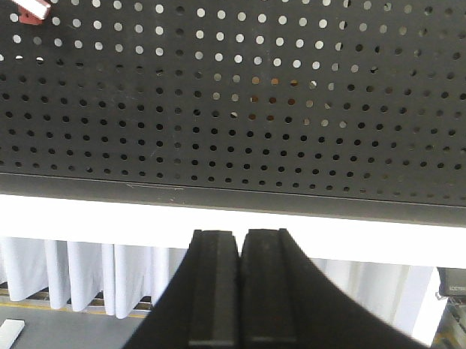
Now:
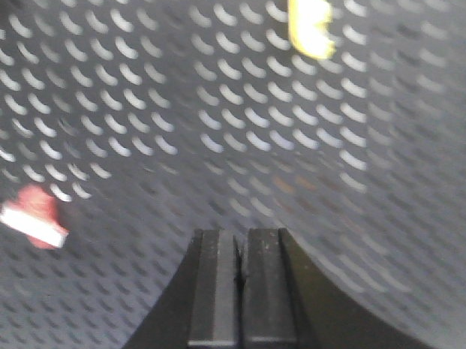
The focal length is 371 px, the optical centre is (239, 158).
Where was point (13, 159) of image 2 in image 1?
out of view
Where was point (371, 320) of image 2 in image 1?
on the gripper
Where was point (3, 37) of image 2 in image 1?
out of view
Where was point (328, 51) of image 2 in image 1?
out of view
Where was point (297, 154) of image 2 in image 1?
out of view
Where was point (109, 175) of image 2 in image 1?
out of view
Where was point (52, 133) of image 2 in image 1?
out of view
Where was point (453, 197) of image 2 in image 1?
[401, 20]
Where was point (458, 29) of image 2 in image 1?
out of view
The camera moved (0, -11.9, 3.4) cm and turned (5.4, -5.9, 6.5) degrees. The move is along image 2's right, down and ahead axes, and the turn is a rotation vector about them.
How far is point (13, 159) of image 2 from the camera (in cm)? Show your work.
In image 1: out of view, so can't triangulate
Depth by eye ≈ 26.2 cm
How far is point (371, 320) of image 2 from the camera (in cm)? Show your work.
In image 1: it moves with the camera, so can't triangulate
Depth by eye ≈ 6.8 cm
